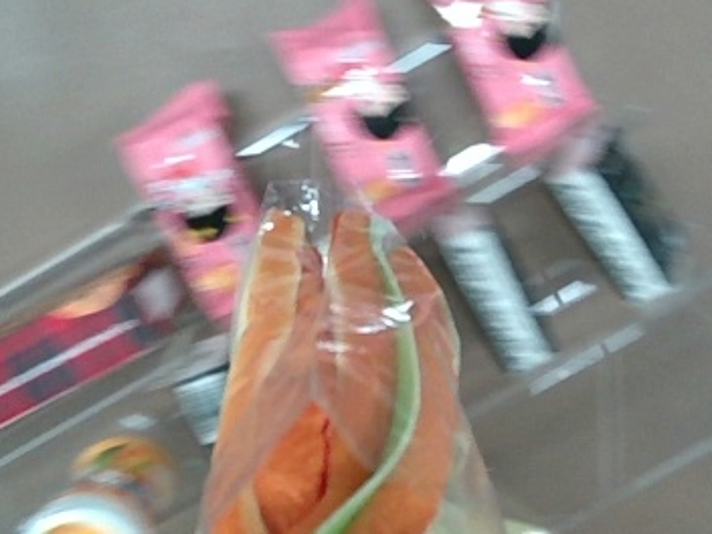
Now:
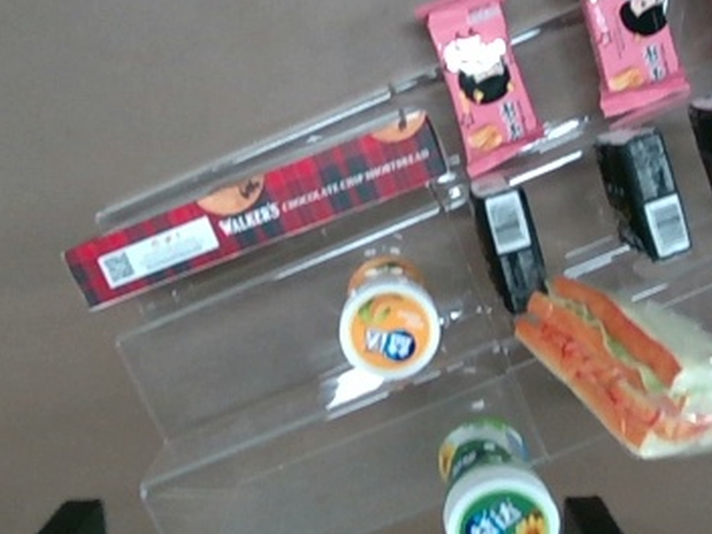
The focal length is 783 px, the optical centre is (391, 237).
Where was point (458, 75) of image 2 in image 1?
[175, 214]
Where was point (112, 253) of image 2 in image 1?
out of view
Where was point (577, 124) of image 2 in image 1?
hidden
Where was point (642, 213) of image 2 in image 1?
hidden
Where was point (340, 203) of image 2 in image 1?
[38, 391]
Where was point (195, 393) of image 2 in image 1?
out of view
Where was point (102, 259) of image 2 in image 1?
out of view
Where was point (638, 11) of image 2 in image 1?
[376, 113]
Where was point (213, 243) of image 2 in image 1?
out of view
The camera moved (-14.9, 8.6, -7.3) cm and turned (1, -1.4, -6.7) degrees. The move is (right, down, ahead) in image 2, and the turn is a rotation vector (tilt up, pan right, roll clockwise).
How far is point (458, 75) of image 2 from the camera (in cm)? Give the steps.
Match in image 1: (175, 214)
Lens distortion: small
Without the rotation = (175, 214) rotated by (-1, 1.4, 6.7) degrees = (199, 204)
Parallax in x = 199 - 458 = -259 px
Pixels from centre = 199 - 391 = -192 px
Depth = (focal length × move right - pixels from centre × move ahead) / parallax = (783 × (-14.9) - (-192) × (-7.3)) / (-259) = (-11666.7 - 1401.6) / (-259) = -13068.3 / (-259) = 50.5 cm
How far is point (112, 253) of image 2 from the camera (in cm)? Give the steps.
Match in image 1: out of view, so can't triangulate
Depth ≈ 47.4 cm
